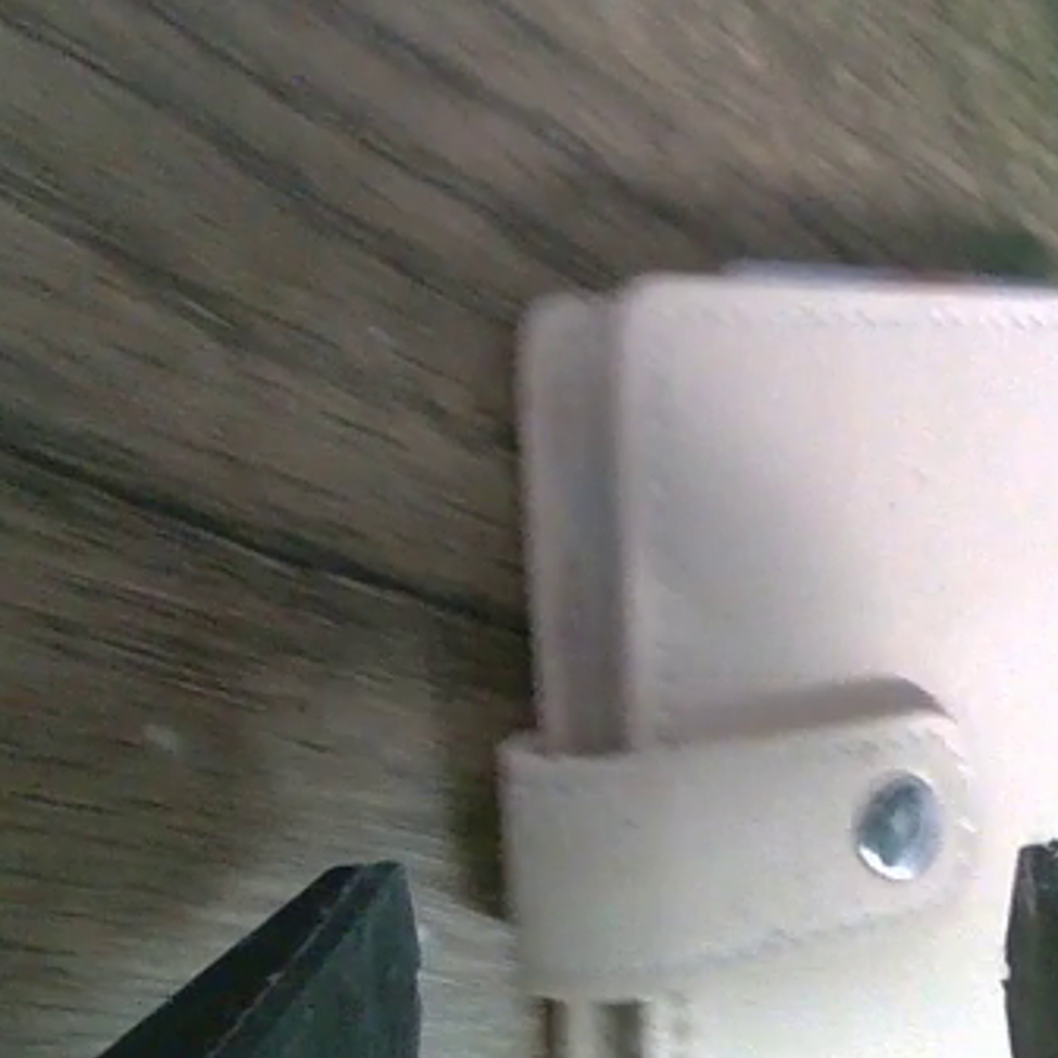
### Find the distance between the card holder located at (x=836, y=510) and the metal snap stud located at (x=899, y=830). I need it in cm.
approx. 3.1cm

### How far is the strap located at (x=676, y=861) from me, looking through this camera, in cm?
approx. 10.8cm

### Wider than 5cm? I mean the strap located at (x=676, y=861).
no

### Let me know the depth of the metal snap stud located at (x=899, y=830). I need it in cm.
approx. 11.8cm

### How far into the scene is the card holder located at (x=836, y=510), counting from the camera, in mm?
approx. 119mm

